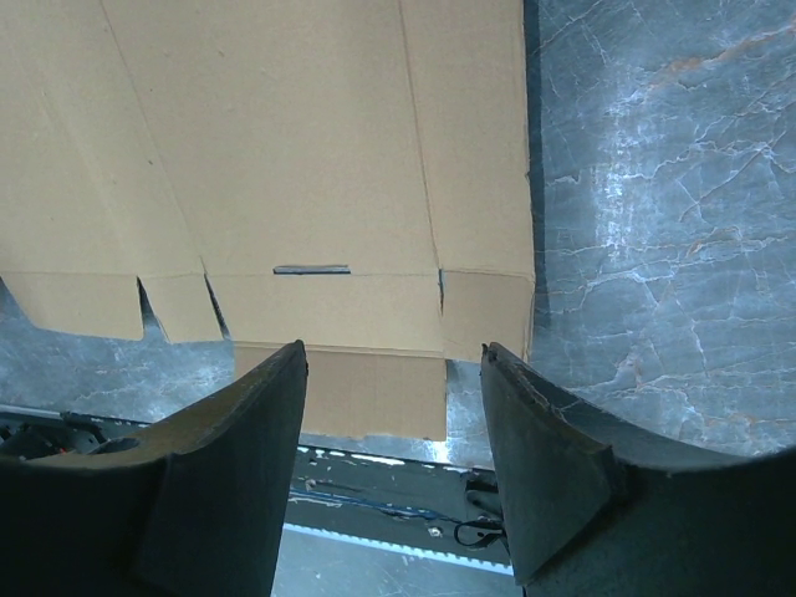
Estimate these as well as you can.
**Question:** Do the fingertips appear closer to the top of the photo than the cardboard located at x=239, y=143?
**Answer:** No.

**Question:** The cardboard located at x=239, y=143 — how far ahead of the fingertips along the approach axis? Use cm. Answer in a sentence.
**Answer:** I'd say 18.4 cm.

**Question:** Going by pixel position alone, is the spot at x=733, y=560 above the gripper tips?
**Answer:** No.

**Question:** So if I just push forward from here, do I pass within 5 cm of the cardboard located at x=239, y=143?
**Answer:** No.

